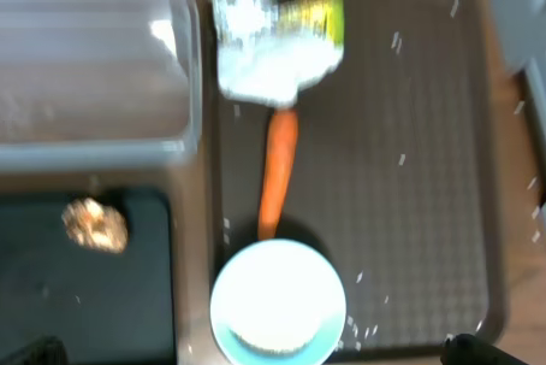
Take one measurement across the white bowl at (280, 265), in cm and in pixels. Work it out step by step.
Physical span ~ 12.1 cm
Edges: (211, 295), (344, 321)
Apparent span = sqrt((344 - 211)**2 + (321 - 295)**2) = 136 px
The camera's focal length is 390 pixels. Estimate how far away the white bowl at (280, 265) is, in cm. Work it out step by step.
Depth = focal length * physical span / apparent span = 390 * 12.1 / 136 = 34.7 cm
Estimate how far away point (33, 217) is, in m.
0.383
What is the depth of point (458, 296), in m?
0.402
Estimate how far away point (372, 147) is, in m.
0.409
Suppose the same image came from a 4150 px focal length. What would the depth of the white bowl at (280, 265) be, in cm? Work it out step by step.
Depth = focal length * physical span / apparent span = 4150 * 12.1 / 136 = 369.2 cm
